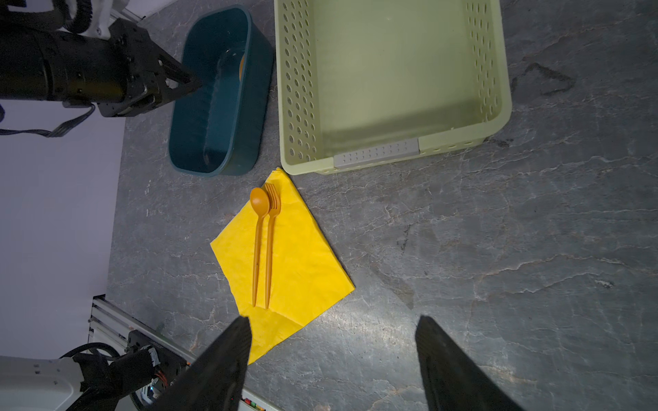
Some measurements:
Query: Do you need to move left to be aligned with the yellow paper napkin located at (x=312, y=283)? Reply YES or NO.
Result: YES
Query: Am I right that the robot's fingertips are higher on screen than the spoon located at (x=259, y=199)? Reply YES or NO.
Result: NO
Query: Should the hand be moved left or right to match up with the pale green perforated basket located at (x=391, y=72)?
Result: right
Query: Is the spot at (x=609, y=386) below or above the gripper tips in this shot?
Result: below
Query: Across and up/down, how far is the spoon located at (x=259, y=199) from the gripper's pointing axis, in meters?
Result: left 0.109 m and down 0.075 m
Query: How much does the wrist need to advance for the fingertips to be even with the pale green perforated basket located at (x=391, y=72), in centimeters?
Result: 26.2 cm
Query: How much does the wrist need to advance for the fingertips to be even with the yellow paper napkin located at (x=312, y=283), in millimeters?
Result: 173 mm
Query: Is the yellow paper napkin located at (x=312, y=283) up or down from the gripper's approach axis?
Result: down
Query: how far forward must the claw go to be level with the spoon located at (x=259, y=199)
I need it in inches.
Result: 10.2 in
